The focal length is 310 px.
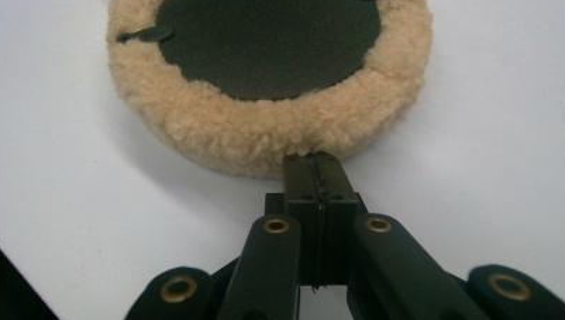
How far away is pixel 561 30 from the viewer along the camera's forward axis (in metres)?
0.156

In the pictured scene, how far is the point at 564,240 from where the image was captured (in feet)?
0.353

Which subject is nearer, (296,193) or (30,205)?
(296,193)

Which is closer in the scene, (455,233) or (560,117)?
(455,233)

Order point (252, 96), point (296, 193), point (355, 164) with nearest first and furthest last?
point (296, 193) → point (252, 96) → point (355, 164)

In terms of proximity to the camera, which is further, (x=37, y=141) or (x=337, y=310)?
(x=37, y=141)

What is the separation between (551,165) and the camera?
0.121 m

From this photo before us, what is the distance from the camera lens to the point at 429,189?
11.6cm

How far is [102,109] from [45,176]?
0.113 ft

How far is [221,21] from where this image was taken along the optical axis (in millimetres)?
115

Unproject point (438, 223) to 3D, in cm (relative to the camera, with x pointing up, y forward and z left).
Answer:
(-2.3, 11.0, -5.6)

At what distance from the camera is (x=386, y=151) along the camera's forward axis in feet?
0.405

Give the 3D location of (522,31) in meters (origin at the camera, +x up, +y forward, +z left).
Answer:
(0.066, 0.156, -0.124)

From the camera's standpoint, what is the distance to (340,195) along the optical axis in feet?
0.238

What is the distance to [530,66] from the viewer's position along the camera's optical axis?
0.145 meters

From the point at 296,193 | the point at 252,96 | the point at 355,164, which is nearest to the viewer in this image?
the point at 296,193

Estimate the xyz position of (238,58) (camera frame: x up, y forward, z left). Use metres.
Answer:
(0.035, 0.105, 0.015)

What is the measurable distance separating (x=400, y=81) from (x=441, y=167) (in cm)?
4.2

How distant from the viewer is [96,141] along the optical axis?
12.4 centimetres

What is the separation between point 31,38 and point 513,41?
9.50 inches

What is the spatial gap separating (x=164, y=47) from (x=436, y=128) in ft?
0.368

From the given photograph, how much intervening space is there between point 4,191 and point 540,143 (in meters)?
0.212

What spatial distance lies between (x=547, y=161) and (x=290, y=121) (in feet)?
0.357
